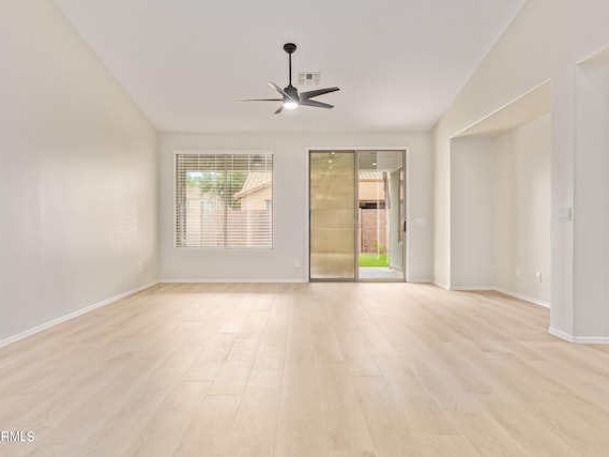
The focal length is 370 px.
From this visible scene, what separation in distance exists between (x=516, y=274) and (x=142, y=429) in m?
5.43

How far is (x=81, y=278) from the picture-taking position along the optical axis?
4.50 meters

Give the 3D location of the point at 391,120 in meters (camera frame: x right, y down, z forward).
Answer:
(1.50, -1.87, 6.51)

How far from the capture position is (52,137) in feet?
13.0

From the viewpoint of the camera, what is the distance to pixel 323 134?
6967 mm

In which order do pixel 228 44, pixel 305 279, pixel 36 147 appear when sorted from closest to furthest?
pixel 36 147 < pixel 228 44 < pixel 305 279

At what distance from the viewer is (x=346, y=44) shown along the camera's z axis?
15.2 ft

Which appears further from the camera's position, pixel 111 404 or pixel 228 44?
pixel 228 44

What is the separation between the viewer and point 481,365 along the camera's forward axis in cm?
276

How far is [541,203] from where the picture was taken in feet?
16.5

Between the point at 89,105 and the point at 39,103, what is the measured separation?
941 millimetres

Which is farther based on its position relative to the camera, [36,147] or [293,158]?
[293,158]

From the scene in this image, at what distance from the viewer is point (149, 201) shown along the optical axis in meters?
6.52

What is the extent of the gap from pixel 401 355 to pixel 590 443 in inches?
52.7

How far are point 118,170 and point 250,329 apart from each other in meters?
3.28

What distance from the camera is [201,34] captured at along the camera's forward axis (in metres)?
4.48

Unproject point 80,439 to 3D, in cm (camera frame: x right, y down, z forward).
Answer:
(-106, 100, 177)

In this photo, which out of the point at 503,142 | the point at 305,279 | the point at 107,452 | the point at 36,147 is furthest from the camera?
the point at 305,279

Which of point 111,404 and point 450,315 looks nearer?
point 111,404

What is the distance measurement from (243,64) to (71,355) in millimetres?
3948

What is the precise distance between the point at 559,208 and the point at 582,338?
118 cm

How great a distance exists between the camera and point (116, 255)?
5.34 meters

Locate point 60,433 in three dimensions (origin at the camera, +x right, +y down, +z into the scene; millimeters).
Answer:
(-1190, 1002, 1820)
